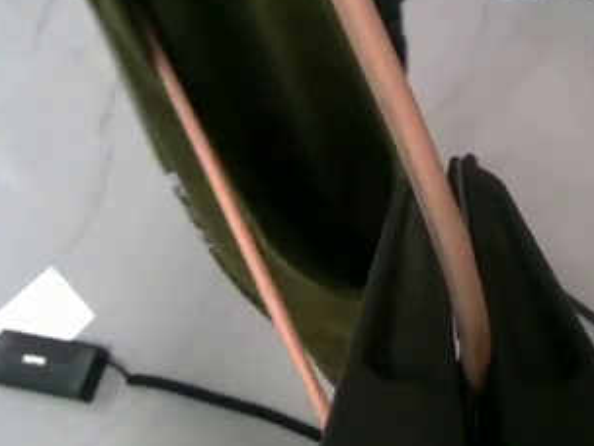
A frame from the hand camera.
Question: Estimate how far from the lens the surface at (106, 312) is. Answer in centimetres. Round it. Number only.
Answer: 131

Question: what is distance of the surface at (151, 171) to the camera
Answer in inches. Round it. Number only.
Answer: 57

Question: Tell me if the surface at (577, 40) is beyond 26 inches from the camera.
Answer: yes

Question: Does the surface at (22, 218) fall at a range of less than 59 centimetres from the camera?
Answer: no

